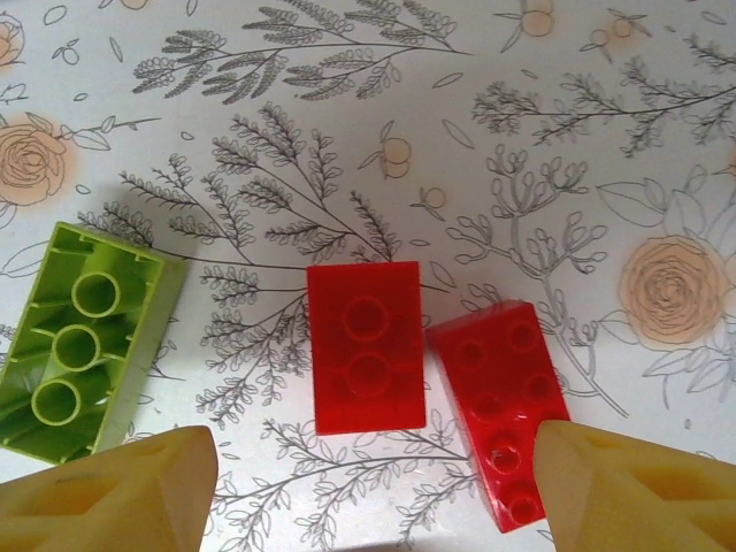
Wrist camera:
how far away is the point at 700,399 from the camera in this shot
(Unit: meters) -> 0.157 m
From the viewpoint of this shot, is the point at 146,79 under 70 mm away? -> no
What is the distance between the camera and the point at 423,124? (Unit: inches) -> 5.9 in
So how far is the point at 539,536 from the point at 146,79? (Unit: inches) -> 8.0 in
